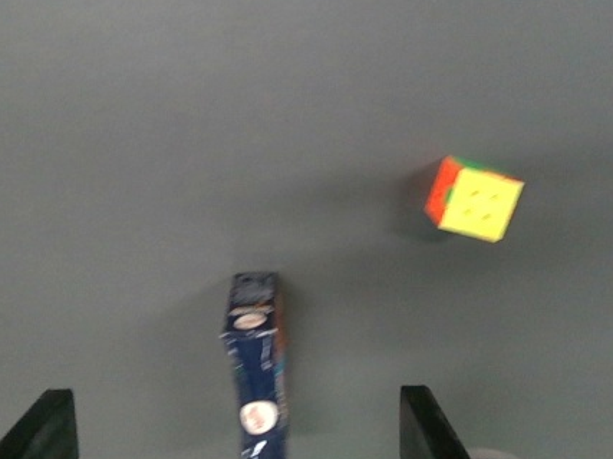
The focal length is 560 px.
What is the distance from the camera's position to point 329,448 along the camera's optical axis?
61.2 cm

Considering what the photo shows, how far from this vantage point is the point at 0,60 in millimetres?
468

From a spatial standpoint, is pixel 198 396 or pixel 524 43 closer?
pixel 524 43

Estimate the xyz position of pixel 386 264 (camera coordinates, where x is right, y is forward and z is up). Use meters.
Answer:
(0.077, 0.546, -0.034)

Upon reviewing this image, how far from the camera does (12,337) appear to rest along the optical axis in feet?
1.829

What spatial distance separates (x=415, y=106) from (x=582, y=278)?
0.239 m

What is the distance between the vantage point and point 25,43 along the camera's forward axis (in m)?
0.466

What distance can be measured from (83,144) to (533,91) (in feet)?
1.325

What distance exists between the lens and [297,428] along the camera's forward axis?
601 mm

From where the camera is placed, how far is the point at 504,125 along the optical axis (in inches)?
19.64

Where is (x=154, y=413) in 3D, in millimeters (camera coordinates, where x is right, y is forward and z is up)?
(-163, 592, -197)

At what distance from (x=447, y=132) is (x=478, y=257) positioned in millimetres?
128

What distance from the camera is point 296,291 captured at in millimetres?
549

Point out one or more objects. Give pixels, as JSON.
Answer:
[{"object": "cookie box", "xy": [257, 377]}]

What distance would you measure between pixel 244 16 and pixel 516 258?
33.8 centimetres

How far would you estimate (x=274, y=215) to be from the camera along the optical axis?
526 mm

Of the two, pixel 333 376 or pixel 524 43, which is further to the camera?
pixel 333 376
